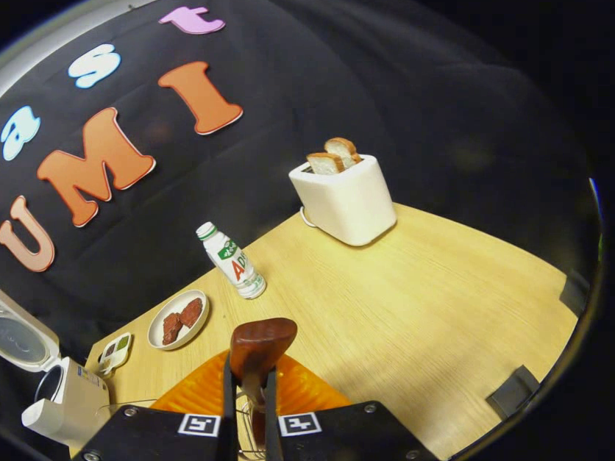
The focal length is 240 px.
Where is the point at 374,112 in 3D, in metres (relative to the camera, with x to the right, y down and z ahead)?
(0.289, -0.513, 0.784)

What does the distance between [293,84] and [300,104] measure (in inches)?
3.44

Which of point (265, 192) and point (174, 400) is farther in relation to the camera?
point (265, 192)

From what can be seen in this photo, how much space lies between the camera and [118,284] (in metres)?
0.632

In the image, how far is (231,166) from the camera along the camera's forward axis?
678mm

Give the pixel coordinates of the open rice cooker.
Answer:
[65, 401]

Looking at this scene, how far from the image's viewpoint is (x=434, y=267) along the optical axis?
345 millimetres

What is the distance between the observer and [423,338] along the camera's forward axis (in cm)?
24.9

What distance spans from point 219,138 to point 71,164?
0.501 metres

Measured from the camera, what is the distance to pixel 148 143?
0.539 metres

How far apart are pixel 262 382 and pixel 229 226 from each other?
0.698m

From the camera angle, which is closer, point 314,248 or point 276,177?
point 314,248

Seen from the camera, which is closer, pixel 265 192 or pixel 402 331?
pixel 402 331

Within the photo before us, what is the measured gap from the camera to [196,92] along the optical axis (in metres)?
0.542

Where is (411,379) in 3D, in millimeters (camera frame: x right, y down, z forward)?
(139, 187, 204)

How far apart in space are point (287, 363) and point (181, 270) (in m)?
0.753

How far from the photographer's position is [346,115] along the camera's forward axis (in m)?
0.762

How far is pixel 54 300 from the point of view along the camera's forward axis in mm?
504

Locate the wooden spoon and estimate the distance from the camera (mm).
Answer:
(257, 354), 88 mm
